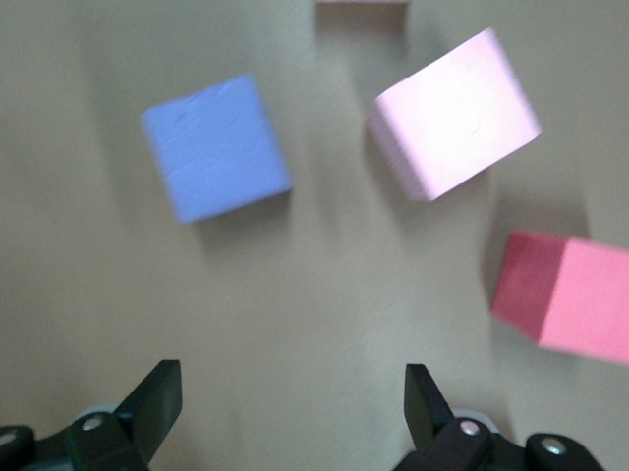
lens-to-point at (315, 78) distance:
0.247 m
the purple block at (215, 147) distance from lens:
0.194 m
depth margin the point at (294, 222) over the red block at (565, 294):
0.056 m
nearest to cam (the point at (269, 112)|the pink block at (457, 113)):
The pink block at (457, 113)
the point at (387, 430) distance from the red block at (565, 294):
0.153 m
the point at (387, 430) z distance from camera:
0.273 m
sensor-to-point at (78, 120) distance:
0.250 m
the point at (352, 105) distance to camera:
0.248 m
